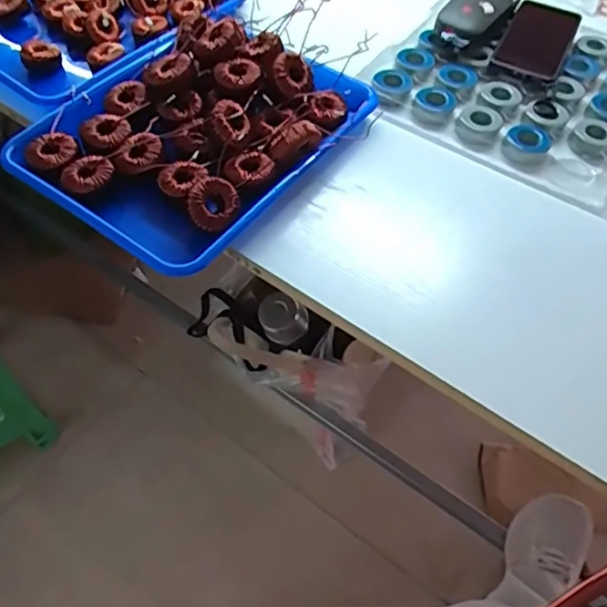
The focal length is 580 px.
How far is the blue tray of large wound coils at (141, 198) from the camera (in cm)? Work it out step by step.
Endpoints: (0, 161), (375, 97)
Physical size ≈ 38.5 cm
Size in pixels = sqrt((375 - 0)^2 + (161 - 97)^2) = 380 px
Distance from the camera = focal length * physical size / size in pixels = 580 * 38.5 / 380 = 58.8 cm
